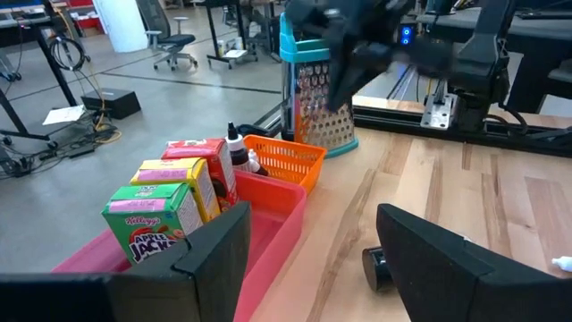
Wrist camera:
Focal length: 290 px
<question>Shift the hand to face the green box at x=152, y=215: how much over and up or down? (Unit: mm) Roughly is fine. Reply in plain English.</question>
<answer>To face the green box at x=152, y=215 head-on, the hand should translate 137 mm to the left and 81 mm down.</answer>
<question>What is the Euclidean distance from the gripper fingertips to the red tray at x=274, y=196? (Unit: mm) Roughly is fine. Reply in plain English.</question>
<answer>The gap between the jaw tips and the red tray is about 289 mm.</answer>
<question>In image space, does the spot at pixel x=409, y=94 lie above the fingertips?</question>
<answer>Yes.</answer>
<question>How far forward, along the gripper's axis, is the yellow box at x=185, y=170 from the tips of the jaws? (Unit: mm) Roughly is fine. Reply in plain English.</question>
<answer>Counting only the direction the gripper points, the yellow box at x=185, y=170 is ahead of the jaw tips by 190 mm.</answer>
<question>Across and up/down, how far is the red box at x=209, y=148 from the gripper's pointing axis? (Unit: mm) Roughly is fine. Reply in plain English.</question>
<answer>To center the red box at x=209, y=148 on the tool axis, the gripper moves 107 mm to the left and 48 mm down.</answer>
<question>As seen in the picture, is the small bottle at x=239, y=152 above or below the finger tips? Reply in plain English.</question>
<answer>In the picture, the small bottle at x=239, y=152 is above the finger tips.</answer>
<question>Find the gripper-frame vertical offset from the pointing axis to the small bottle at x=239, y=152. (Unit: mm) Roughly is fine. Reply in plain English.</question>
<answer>The gripper's vertical error to the small bottle at x=239, y=152, expressed in its own frame, is 75 mm down.</answer>
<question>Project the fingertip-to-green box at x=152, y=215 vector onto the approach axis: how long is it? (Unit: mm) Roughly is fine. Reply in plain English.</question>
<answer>The green box at x=152, y=215 lies ahead of the gripper tips, along the gripper axis, by 138 mm.</answer>
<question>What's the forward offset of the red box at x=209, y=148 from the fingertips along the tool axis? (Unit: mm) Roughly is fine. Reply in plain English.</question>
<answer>Ignoring sideways offset, the red box at x=209, y=148 is ahead of the fingertips along the approach axis by 239 mm.</answer>
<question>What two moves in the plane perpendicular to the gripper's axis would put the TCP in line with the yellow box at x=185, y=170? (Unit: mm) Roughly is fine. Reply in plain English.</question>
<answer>To center the yellow box at x=185, y=170 on the tool axis, the gripper moves 121 mm to the left and 57 mm down.</answer>
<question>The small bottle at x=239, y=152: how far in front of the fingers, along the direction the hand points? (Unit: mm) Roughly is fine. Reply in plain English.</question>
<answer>Moving straight along its axis, the tool tip reaches the level of the small bottle at x=239, y=152 after 310 mm.</answer>
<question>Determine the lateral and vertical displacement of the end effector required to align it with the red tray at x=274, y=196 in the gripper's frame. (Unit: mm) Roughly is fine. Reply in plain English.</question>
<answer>To line the gripper up with the red tray at x=274, y=196 in its own frame, it should move 30 mm to the left and 122 mm down.</answer>
